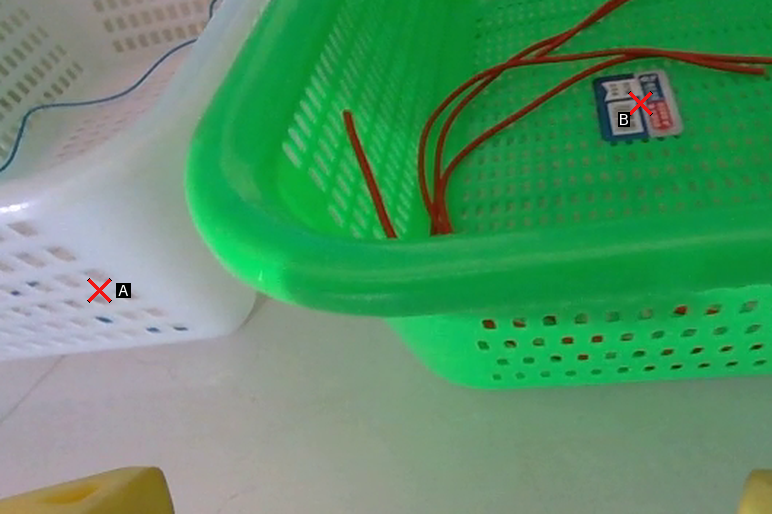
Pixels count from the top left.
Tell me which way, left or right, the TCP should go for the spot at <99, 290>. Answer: left
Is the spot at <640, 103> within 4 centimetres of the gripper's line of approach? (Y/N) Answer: N
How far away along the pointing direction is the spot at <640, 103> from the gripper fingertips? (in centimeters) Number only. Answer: 20.9
